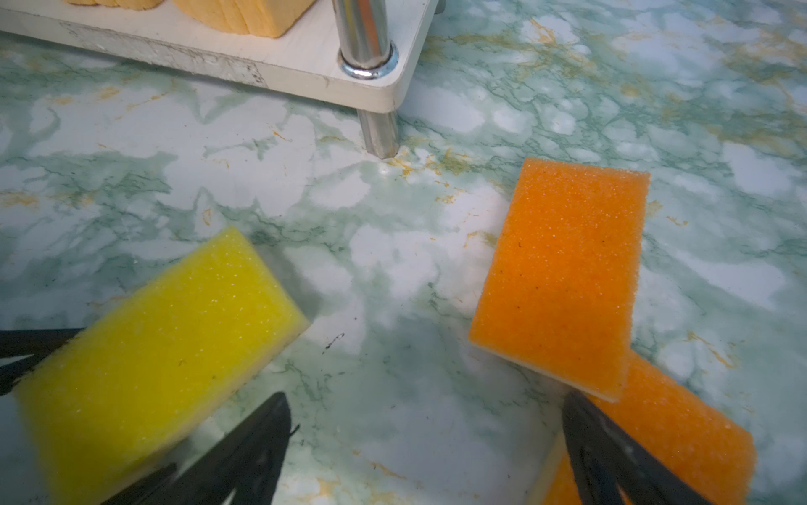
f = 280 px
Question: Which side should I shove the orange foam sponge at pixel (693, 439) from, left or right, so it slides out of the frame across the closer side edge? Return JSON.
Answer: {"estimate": "left"}

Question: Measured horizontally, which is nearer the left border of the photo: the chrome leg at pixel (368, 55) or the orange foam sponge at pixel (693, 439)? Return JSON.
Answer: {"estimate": "the chrome leg"}

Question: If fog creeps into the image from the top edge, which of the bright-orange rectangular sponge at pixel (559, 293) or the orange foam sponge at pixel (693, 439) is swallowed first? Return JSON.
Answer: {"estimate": "the bright-orange rectangular sponge"}

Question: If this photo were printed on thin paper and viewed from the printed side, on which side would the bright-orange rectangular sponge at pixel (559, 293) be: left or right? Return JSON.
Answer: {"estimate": "right"}

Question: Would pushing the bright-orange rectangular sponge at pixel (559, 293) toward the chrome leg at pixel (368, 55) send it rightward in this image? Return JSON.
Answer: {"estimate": "no"}

